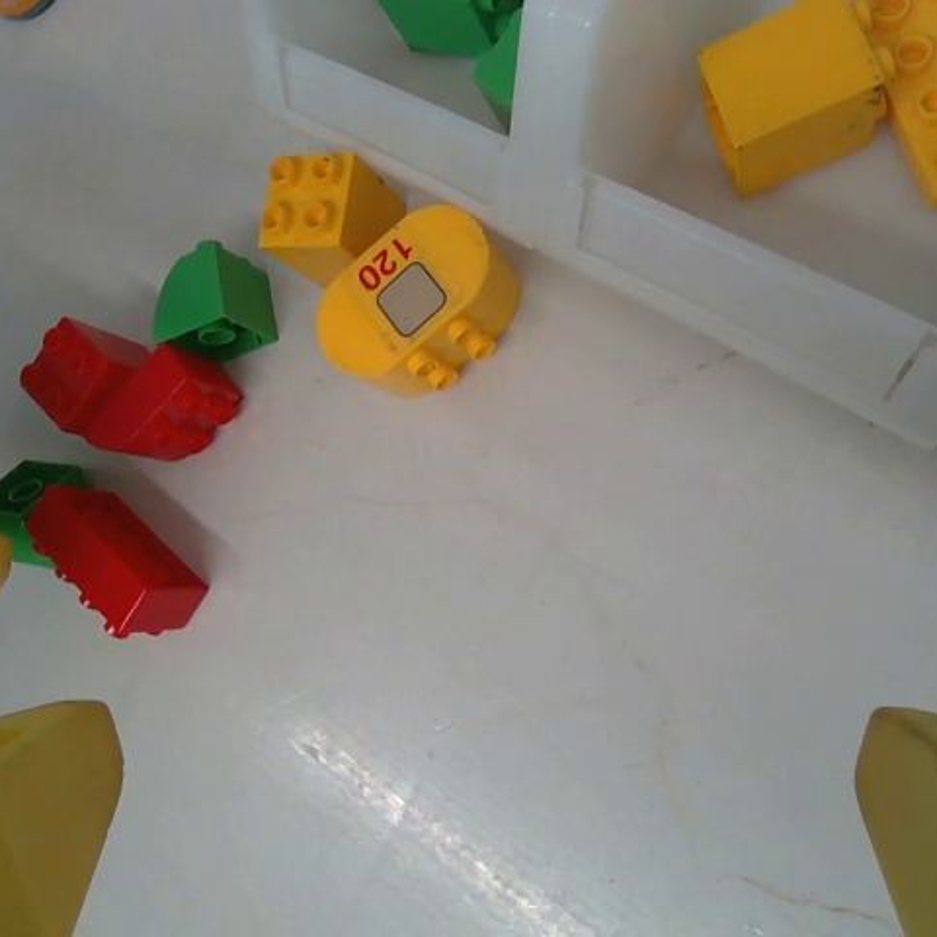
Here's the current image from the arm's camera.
Q: In a left-to-right scan of the image, is the green lego located at (215, 307) met before or after the midpoint?
A: Before
Q: Would the green lego located at (215, 307) mostly fit inside a crop of the image's right half?
A: No
